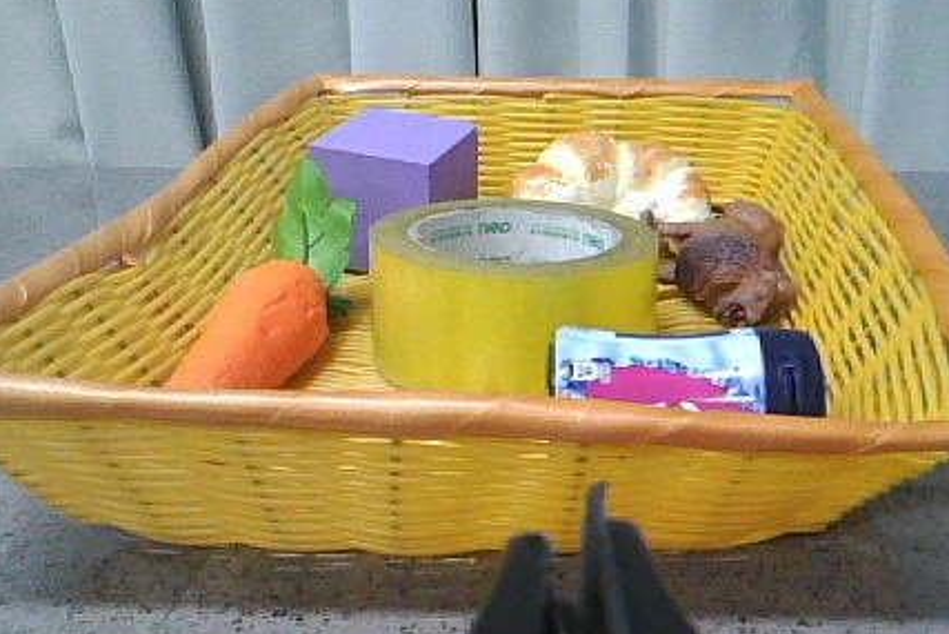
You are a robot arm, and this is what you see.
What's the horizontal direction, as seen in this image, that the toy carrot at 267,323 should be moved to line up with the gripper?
right
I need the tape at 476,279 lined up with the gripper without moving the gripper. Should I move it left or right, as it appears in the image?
right
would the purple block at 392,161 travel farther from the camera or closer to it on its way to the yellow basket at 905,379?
closer
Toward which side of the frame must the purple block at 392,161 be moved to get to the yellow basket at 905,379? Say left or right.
right
